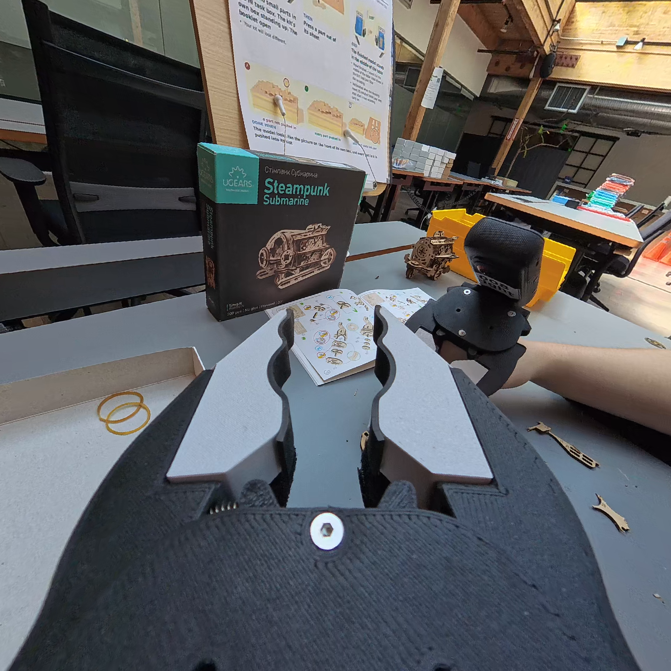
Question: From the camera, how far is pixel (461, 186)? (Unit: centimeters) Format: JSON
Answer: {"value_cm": 414.9}

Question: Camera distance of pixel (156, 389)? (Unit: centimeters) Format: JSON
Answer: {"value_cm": 23.8}

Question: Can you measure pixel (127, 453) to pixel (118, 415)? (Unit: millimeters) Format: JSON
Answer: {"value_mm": 189}

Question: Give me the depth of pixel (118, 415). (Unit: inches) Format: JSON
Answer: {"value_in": 8.4}

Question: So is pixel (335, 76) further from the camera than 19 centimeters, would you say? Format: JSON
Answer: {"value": true}

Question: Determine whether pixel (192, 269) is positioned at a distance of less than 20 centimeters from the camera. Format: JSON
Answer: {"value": false}

